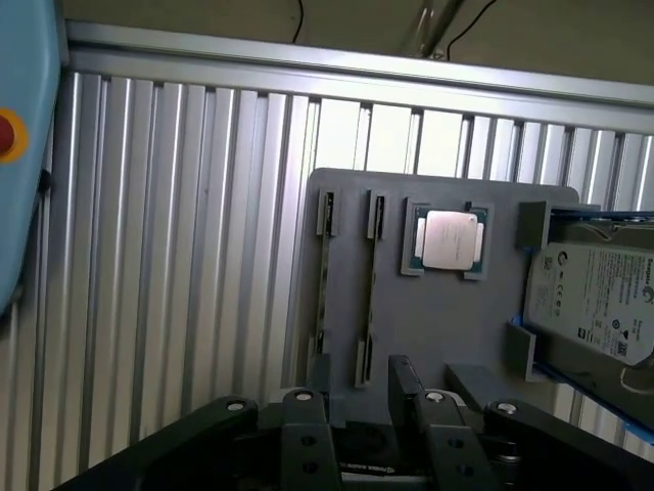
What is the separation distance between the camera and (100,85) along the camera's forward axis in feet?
1.000

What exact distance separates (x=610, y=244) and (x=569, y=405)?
0.172m

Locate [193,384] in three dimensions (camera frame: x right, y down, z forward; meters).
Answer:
(-0.107, 0.108, 0.322)

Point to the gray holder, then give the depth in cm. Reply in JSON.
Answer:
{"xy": [438, 318], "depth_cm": 31.1}

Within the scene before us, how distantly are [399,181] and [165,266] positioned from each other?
0.193m

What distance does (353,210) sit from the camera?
305 millimetres

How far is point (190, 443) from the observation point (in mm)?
86

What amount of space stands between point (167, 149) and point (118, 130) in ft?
0.132

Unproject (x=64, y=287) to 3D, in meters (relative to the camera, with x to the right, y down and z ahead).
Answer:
(-0.207, 0.030, 0.315)

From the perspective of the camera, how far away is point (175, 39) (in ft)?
0.980

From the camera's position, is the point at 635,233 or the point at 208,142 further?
the point at 208,142

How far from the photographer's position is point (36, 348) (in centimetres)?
32.0

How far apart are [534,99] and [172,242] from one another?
30.6 centimetres

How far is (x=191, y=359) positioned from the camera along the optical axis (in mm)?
321

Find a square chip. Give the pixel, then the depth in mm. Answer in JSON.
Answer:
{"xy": [450, 237], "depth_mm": 293}

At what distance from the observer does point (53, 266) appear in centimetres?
31.4

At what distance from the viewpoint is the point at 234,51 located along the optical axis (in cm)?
30.1

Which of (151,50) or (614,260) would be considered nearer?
(614,260)

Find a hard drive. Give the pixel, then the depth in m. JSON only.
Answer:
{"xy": [593, 297], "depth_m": 0.232}

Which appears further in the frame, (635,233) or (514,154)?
(514,154)
